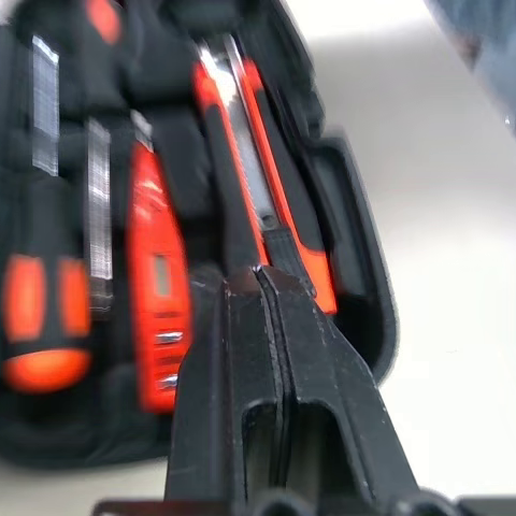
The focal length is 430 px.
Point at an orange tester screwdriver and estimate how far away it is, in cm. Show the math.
Position in the image: (159, 280)
Endpoints: (129, 264), (185, 258)
Size in pixels = √((185 - 129)² + (264 - 258)²) = 56 px
Real size ≈ 2.0 cm
Distance = focal length · real size / size in pixels = 430 · 2.0 / 56 = 15.4 cm
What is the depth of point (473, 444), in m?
0.14
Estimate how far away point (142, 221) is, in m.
0.16
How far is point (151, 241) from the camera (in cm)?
15.2
